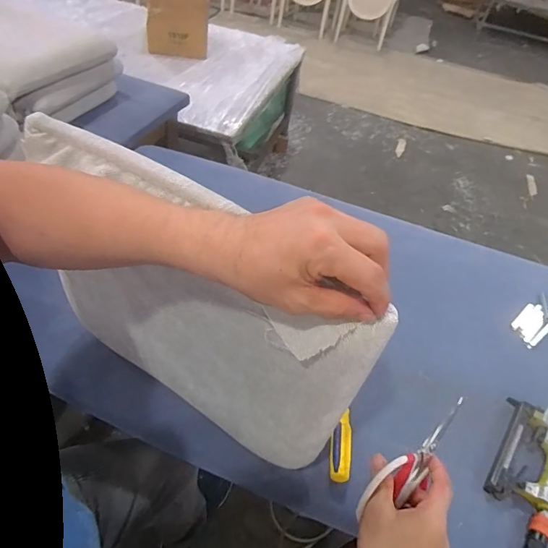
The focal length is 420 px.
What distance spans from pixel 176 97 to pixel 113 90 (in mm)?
194

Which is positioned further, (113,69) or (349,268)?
(113,69)

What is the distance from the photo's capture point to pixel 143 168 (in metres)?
0.41

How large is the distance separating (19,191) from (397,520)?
46.8 centimetres

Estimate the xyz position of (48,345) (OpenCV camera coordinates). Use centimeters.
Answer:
(-36.6, 11.5, 67.8)

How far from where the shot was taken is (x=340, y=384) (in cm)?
39.5

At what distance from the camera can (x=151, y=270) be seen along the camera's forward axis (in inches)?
17.36

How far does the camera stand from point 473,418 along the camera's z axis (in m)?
0.70

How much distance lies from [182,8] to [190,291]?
1.84 metres

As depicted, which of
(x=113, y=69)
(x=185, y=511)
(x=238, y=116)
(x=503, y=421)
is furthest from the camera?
(x=238, y=116)

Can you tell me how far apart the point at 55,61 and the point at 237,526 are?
1.26 meters

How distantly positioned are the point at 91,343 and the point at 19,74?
633 millimetres

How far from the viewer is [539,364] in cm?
81.4

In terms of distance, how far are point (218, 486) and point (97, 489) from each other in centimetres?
65.3

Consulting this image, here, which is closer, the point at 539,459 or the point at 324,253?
the point at 324,253

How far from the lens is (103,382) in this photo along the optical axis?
661mm

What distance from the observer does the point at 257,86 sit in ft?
5.98

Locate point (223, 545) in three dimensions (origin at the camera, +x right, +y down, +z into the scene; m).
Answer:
(-0.133, 0.720, 1.111)

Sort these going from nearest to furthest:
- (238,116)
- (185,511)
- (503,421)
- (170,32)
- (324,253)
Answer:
1. (324,253)
2. (503,421)
3. (185,511)
4. (238,116)
5. (170,32)

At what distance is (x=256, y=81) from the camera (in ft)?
6.08

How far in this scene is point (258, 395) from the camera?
47.0cm

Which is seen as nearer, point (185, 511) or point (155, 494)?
point (155, 494)

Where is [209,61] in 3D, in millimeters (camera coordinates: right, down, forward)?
(-303, -992, 1960)
